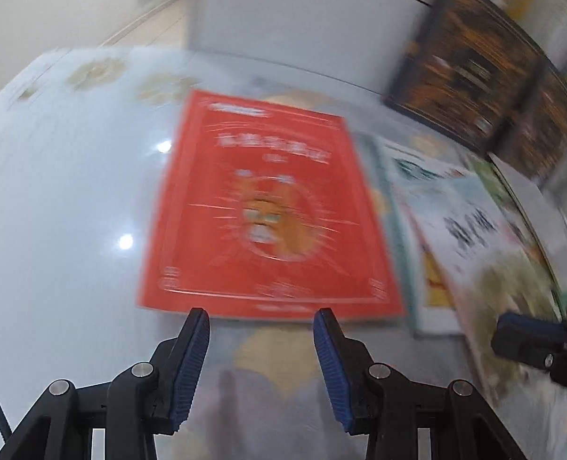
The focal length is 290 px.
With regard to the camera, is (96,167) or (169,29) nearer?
(96,167)

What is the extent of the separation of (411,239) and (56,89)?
437 mm

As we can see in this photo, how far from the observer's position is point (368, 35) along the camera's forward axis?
1.039 ft

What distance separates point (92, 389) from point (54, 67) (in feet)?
1.51

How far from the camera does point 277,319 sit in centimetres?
16.2

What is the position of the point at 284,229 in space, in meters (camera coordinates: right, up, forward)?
(0.000, 0.000, 0.197)

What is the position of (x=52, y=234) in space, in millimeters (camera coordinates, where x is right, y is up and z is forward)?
(-166, -2, 160)

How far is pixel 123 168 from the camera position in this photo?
206mm

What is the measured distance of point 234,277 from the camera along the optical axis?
0.17 m

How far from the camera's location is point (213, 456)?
0.381ft

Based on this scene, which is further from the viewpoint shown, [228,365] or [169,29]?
[169,29]

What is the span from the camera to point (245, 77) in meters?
0.32

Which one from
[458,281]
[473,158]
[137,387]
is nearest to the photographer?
[137,387]

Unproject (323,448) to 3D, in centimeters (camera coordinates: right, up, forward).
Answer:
(2.6, -12.6, 13.1)

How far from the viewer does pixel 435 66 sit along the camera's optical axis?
1.012 feet

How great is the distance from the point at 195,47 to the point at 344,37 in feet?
0.68

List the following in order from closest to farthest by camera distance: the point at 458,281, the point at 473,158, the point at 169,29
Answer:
the point at 458,281
the point at 473,158
the point at 169,29

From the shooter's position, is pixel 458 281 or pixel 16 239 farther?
pixel 458 281

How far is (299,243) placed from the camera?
19.4 centimetres

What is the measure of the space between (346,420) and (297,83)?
0.37 m

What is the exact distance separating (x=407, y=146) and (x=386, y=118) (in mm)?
55

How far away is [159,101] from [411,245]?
0.28 meters

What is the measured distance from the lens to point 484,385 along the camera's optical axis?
17.2 cm
